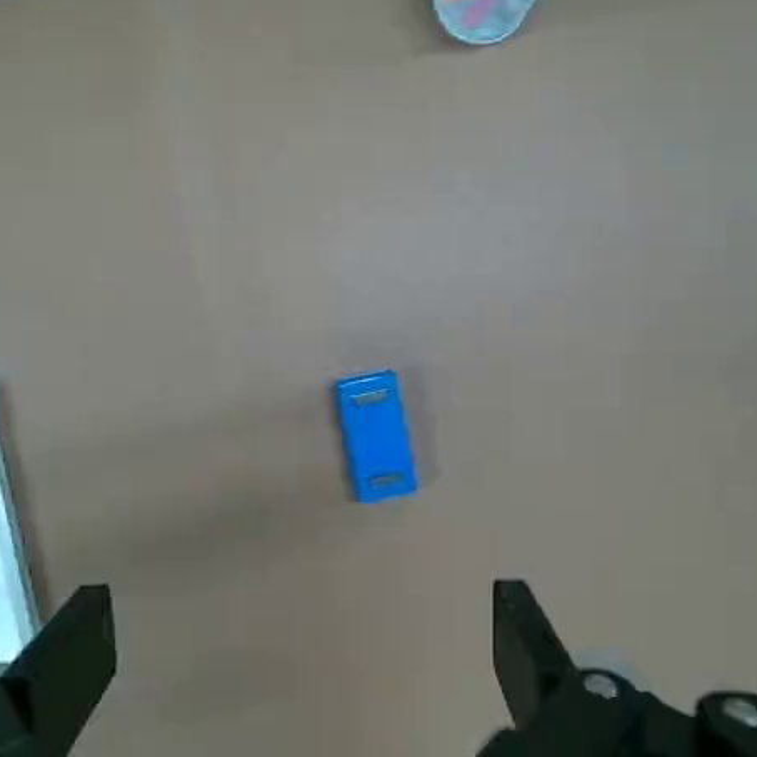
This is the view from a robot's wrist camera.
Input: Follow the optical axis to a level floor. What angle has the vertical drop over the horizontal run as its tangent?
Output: approximately 84°
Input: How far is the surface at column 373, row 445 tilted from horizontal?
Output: approximately 2°
